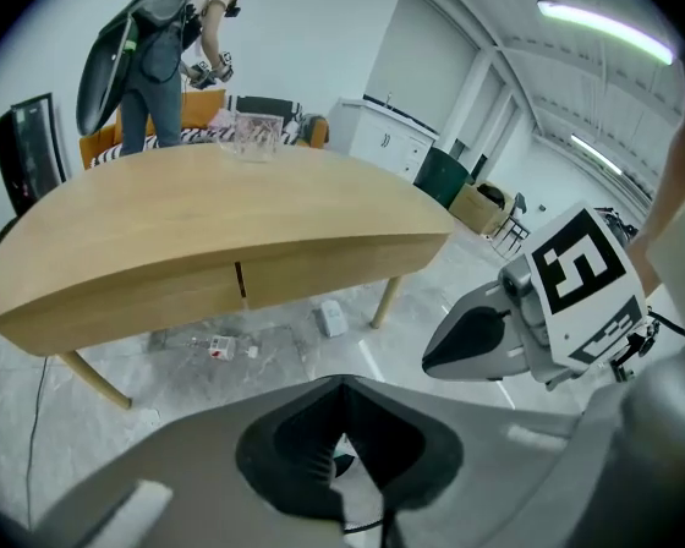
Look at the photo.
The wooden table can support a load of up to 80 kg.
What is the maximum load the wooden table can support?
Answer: 80 kg
Determine whether pixel 470,305 is positioned at a distance of less than 300 millimeters from the camera. (Y/N)
Answer: Y
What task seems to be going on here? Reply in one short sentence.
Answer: Grippers are being held near a table, but no clear task has started yet.
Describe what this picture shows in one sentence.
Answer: A wide-angle view shows a gripper in front of a curved wooden table, with a second gripper bearing a black-and-white marker on the right and a person standing beyond the table.
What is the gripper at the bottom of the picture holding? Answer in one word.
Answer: Nothing
Tell me the distance from the viewpoint to pixel 370,152. Answer in mm. Roughly is fine. Tell me briefly.
Answer: Its depth is about 1568 millimeters.
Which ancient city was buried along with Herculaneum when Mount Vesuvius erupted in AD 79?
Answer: Pompeii
At what distance from the camera does the long curved wooden tabletop at 191,234 appear in mm? Roughly is fine. Tell me briefly.
Answer: Estimated at 131 millimeters.
